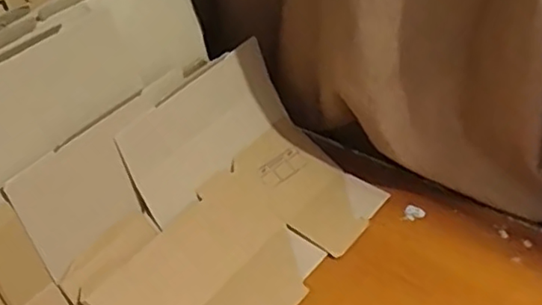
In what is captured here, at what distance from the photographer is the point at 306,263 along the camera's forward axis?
2.418ft

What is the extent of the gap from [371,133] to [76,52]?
1.246 feet

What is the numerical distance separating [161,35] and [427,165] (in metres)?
0.385

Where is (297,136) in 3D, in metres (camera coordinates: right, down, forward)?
(0.034, -0.021, 0.857)

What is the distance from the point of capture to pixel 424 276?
745 millimetres

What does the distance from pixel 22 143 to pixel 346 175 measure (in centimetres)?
44.6

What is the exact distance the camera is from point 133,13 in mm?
668

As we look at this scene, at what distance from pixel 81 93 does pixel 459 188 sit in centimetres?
50.6

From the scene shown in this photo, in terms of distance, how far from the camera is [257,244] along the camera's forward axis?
2.427 ft

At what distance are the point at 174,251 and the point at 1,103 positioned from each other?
262 millimetres

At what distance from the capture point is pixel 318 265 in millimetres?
740

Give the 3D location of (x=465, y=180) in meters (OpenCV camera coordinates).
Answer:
(0.246, 0.039, 0.825)

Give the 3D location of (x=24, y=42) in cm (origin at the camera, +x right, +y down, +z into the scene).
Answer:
(-24.7, -11.1, 57.5)

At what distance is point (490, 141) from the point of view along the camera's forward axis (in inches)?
30.48

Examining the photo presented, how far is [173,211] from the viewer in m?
0.713

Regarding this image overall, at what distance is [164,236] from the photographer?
2.272 feet

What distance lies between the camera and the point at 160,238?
68.9 centimetres
